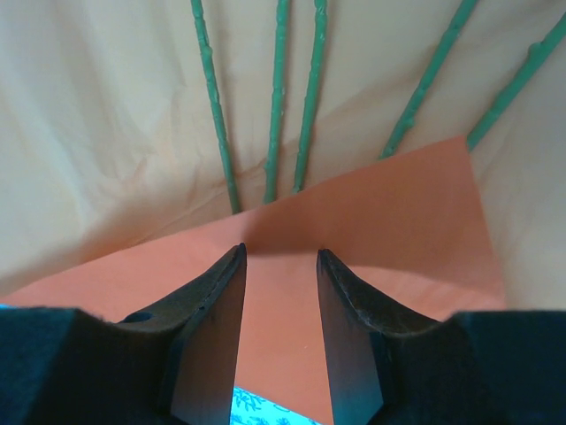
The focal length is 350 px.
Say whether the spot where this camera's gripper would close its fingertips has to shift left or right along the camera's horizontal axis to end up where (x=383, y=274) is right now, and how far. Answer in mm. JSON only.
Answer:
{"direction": "right", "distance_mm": 50}

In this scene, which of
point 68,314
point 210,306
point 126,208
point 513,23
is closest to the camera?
point 68,314

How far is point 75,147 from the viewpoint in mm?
217

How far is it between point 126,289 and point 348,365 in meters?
0.193

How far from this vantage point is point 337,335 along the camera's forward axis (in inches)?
3.66

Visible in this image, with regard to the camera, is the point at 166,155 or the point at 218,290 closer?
the point at 218,290

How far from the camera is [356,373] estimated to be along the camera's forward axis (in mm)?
69

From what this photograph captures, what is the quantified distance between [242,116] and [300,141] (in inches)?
1.25

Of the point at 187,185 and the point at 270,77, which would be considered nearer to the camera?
the point at 270,77

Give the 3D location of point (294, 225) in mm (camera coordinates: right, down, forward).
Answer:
(5, 7, 171)

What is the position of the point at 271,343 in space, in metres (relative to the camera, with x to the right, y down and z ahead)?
(-0.008, 0.082, 0.213)

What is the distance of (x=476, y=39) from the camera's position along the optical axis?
12.9cm

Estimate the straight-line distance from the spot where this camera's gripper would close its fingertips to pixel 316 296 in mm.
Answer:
51

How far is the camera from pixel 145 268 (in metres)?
0.215

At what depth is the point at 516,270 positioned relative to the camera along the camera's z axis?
0.154m

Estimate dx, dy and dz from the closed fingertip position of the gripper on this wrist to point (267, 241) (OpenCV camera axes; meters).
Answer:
(-0.007, -0.004, 0.030)

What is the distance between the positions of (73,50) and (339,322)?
0.203 meters

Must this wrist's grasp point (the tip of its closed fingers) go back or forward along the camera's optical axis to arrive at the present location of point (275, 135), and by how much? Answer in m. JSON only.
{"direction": "forward", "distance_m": 0.019}

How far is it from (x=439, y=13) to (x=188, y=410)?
151 millimetres

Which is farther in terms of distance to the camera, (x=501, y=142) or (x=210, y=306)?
(x=501, y=142)

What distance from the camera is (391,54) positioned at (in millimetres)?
140

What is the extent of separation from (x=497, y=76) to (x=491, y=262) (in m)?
0.079

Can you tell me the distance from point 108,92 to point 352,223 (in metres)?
0.152

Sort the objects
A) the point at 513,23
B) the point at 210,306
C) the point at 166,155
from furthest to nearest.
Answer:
the point at 166,155, the point at 513,23, the point at 210,306

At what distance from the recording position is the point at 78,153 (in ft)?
0.717

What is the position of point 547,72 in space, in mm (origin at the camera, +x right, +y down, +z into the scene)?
(96, -51, 126)

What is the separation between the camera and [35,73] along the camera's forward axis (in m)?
0.207
